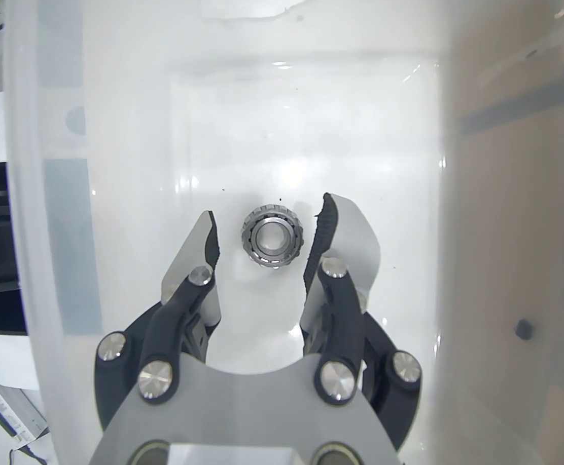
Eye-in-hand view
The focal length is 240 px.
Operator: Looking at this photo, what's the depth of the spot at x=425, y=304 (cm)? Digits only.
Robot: 16.6
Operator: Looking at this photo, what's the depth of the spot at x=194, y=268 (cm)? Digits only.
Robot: 8.9
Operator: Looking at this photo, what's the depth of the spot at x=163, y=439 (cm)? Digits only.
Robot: 4.9
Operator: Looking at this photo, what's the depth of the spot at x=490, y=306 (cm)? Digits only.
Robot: 13.5
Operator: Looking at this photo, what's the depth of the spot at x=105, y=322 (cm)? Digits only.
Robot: 15.5
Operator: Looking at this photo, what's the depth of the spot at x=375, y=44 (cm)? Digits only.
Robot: 13.9
